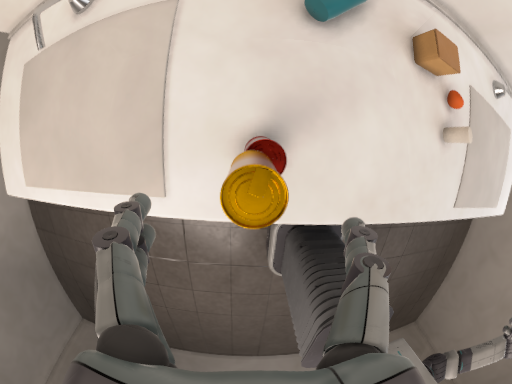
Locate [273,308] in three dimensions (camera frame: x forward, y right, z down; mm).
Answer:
(1696, 172, 1148)

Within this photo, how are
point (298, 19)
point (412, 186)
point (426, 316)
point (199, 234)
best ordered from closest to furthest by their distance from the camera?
1. point (298, 19)
2. point (412, 186)
3. point (199, 234)
4. point (426, 316)

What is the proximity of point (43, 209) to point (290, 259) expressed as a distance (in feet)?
8.522

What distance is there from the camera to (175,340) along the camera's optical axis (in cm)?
191.8

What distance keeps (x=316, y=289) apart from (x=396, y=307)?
2.539 m

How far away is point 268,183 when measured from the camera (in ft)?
0.524

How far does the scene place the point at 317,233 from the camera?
101.2cm

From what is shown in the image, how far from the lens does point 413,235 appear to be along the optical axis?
1.520m

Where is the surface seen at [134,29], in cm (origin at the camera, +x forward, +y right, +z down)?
(24.4, -24.5, -32.8)

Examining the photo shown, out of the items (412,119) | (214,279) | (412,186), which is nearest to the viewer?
(412,119)

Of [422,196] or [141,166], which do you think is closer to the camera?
[141,166]

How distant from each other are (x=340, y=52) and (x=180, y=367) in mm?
3214

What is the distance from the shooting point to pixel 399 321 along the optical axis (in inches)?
83.81

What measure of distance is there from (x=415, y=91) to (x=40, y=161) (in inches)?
39.31

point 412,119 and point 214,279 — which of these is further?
point 214,279

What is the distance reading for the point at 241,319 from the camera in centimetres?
174.3

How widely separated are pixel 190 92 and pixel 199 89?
0.017 meters

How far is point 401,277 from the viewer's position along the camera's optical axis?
1715 mm

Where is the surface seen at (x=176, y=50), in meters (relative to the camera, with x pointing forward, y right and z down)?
(0.276, -0.147, -0.262)

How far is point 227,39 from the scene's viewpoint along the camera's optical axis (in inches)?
10.87

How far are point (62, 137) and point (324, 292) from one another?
927 mm

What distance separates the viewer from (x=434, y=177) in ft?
1.241
